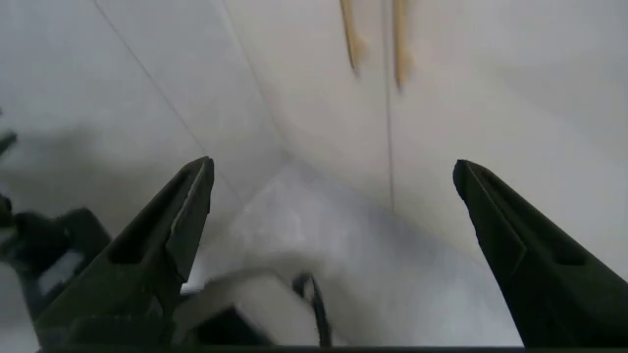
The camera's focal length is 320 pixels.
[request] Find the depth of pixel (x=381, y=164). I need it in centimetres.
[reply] 60.2 centimetres from the camera.
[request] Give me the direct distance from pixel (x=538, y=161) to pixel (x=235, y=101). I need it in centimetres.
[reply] Looks like 66.5 centimetres.
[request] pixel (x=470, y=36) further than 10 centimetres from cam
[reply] Yes
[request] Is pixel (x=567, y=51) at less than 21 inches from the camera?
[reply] Yes
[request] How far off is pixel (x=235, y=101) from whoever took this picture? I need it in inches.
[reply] Depth: 32.1 inches.
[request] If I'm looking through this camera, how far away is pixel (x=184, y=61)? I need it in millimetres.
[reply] The camera is 678 millimetres from pixel (x=184, y=61).
